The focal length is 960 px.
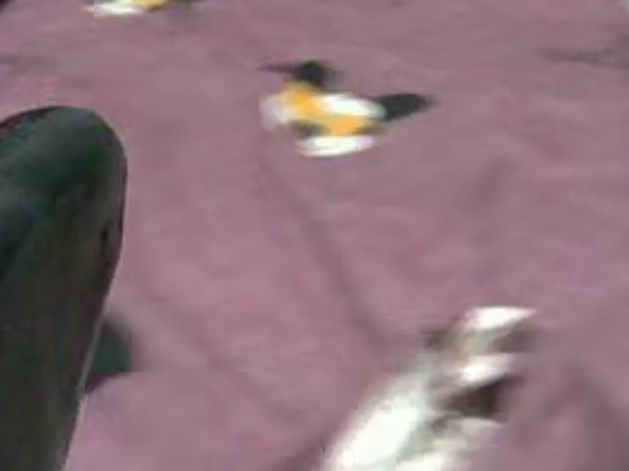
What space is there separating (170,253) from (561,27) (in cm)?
41.3

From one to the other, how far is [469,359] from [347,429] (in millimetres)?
69

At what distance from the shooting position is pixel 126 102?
77.7 centimetres

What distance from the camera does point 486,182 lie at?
0.655 meters

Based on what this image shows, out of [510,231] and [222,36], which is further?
[222,36]

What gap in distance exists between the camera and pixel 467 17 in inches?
33.43

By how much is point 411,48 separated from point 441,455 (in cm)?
47.8

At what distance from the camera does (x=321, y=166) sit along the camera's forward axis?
2.256 ft

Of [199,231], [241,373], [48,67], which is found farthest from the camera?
[48,67]

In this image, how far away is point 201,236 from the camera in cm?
63.2

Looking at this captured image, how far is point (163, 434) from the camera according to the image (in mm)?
504

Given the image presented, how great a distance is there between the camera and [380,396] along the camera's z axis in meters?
0.438

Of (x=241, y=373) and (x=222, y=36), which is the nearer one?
(x=241, y=373)

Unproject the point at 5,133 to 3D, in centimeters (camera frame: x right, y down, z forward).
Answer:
(-2.9, -1.0, 9.3)

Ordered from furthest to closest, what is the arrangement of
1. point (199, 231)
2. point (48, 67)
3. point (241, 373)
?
1. point (48, 67)
2. point (199, 231)
3. point (241, 373)

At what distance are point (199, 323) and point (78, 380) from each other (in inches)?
18.81

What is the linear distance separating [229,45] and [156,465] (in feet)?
1.447

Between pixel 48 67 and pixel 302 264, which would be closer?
pixel 302 264

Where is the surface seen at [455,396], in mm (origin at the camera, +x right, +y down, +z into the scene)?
(64, 72, 445)

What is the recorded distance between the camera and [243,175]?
2.231ft

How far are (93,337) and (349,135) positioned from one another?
627mm

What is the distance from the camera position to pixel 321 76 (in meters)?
0.787

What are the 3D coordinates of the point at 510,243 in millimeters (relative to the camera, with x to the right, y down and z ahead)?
(122, 5, 603)
